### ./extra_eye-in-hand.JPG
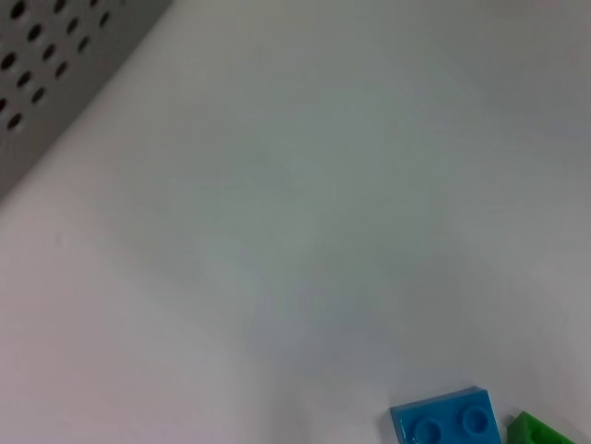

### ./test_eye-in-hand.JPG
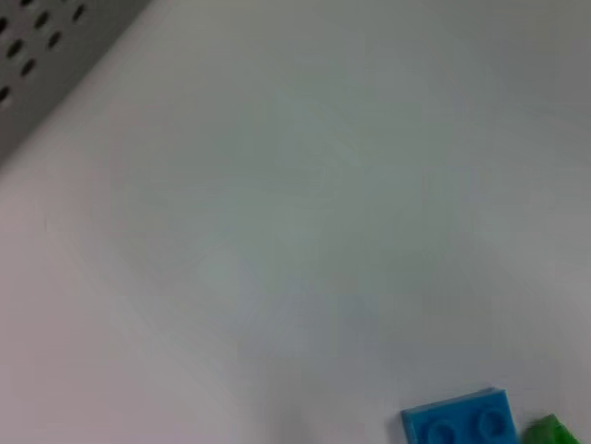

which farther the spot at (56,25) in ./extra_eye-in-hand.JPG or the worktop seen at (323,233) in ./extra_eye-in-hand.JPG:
the worktop seen at (323,233) in ./extra_eye-in-hand.JPG
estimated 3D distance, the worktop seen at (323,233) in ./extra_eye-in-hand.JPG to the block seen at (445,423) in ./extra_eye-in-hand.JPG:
75 millimetres
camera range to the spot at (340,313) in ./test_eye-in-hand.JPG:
197 millimetres
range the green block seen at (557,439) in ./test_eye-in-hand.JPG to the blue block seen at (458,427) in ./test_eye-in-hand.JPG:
31 millimetres
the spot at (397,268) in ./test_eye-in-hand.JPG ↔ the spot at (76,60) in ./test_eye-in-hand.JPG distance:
119 millimetres
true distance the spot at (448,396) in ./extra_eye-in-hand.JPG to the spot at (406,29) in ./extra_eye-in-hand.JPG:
136 millimetres
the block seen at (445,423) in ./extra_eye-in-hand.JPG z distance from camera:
183 millimetres
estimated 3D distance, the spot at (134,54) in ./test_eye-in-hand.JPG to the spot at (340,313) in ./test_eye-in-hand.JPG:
112 millimetres
